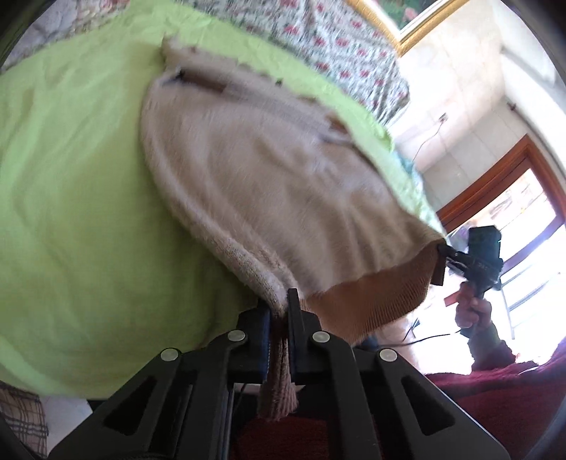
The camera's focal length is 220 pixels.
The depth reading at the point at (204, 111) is 236 mm.
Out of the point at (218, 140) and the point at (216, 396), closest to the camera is the point at (216, 396).
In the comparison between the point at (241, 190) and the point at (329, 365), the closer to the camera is the point at (329, 365).
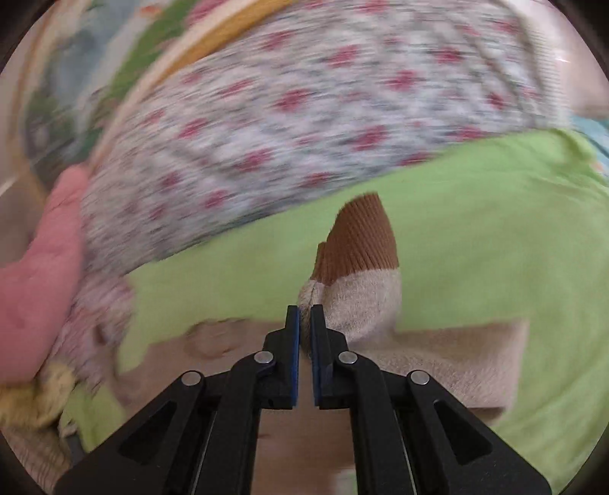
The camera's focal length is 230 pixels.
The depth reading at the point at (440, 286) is 235 mm.
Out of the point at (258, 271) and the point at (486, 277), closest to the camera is the point at (486, 277).
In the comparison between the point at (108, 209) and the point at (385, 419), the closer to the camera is the point at (385, 419).
